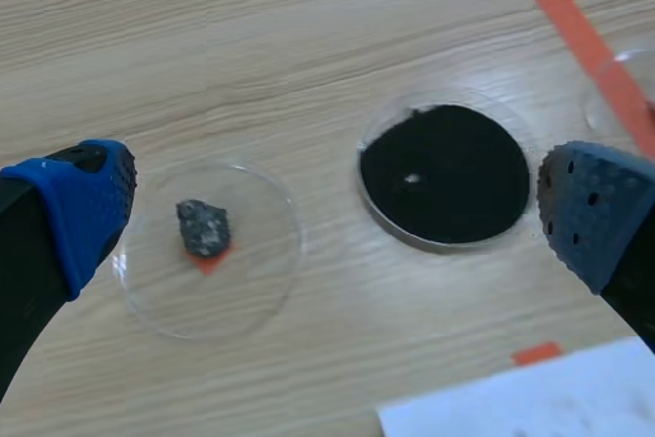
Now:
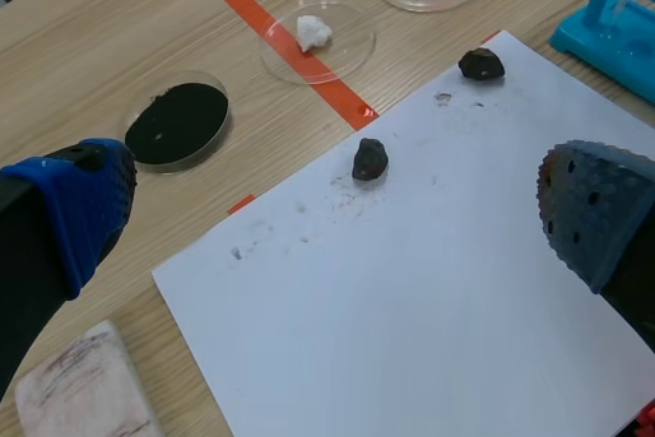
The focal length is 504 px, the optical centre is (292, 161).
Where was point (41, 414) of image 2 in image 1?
out of view
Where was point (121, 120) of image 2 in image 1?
[357, 127]
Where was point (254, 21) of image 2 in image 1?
[577, 42]
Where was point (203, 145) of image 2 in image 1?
[487, 227]
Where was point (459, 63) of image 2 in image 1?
out of view
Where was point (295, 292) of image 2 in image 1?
out of view
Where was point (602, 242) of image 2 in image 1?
on the gripper
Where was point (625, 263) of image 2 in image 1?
on the gripper
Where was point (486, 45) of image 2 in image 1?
out of view
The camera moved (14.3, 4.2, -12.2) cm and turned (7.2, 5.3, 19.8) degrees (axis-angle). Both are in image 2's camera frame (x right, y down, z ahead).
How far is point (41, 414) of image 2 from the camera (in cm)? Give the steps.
Same point in image 1: out of view, so can't triangulate
Depth: about 26.9 cm
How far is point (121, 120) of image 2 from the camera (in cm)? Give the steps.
Same point in image 1: (357, 127)
Lens distortion: small
Without the rotation = (357, 127) rotated by (-7.2, -5.3, -19.8) degrees = (306, 177)
Shift in x = 306 - 121 = 185 px
Pixels from centre = 306 - 292 = 14 px
Depth = (focal length * move right - pixels from centre * move ahead) / shift = (504 * 14.3 - 14 * (-12.2)) / 185 = (7207.2 - (-170.8)) / 185 = 7378 / 185 = 39.9 cm
